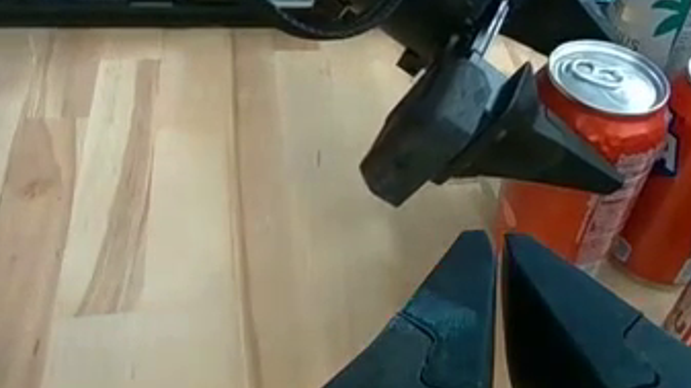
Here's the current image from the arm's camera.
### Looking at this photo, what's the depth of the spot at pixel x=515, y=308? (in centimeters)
The depth is 8.9 centimeters.

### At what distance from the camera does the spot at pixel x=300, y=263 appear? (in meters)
It's roughly 0.414 meters from the lens.

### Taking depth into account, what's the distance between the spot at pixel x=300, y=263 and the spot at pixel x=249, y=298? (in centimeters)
About 3.8 centimeters apart.

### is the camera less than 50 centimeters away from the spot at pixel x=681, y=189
yes

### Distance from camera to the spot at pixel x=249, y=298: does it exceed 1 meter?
no

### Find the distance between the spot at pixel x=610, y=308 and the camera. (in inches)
It's about 2.9 inches away.

